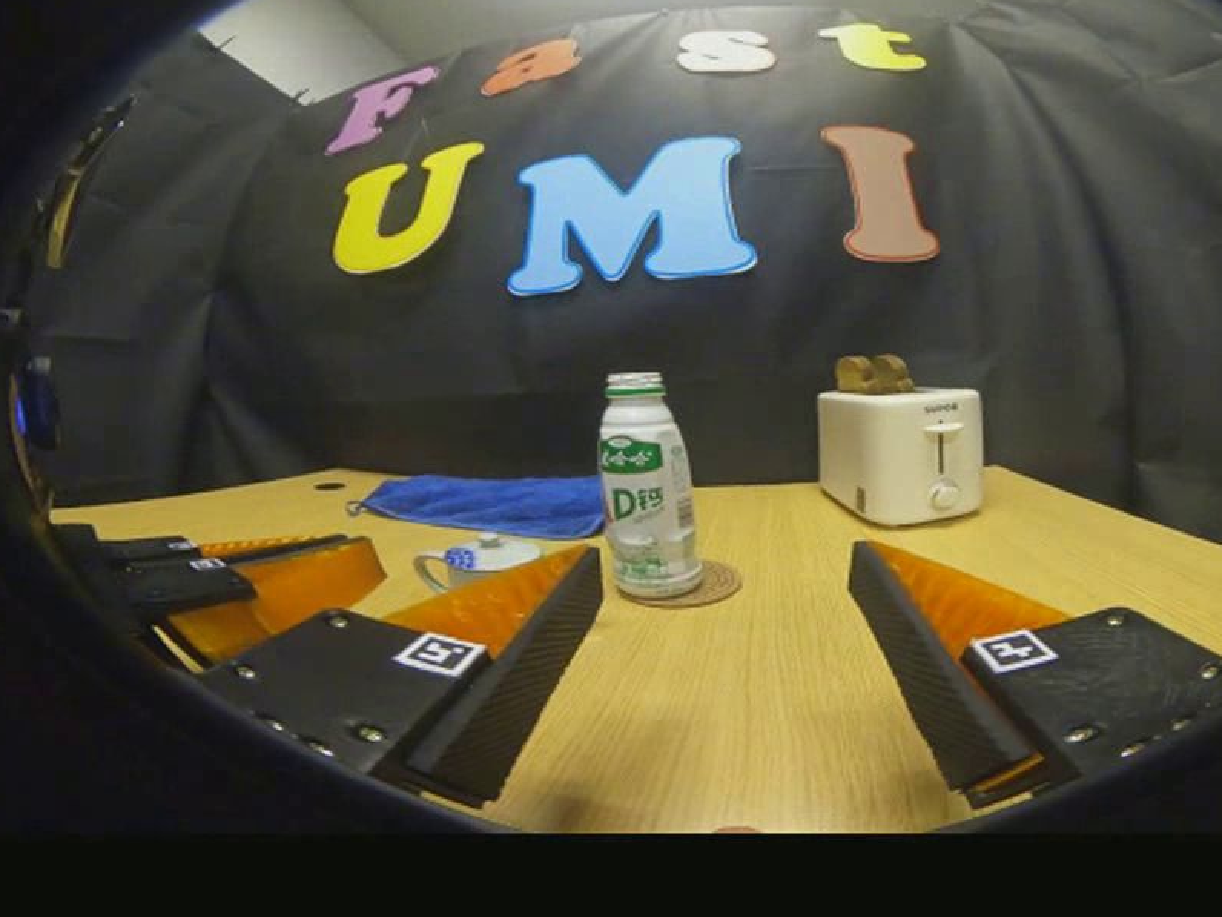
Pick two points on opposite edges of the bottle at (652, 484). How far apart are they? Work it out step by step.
Actual size: about 5.7 cm
Edge pixels: (602, 492), (692, 478)
Apparent size = sqrt((692 - 602)^2 + (492 - 478)^2) = 91 px
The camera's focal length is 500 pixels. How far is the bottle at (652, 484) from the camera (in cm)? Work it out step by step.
Depth = focal length * actual size / apparent size = 500 * 5.7 / 91 = 31.3 cm
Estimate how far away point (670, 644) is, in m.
0.248
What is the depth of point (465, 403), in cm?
73.5
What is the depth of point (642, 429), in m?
0.303
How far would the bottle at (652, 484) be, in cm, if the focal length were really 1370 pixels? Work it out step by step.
Depth = focal length * actual size / apparent size = 1370 * 5.7 / 91 = 85.8 cm
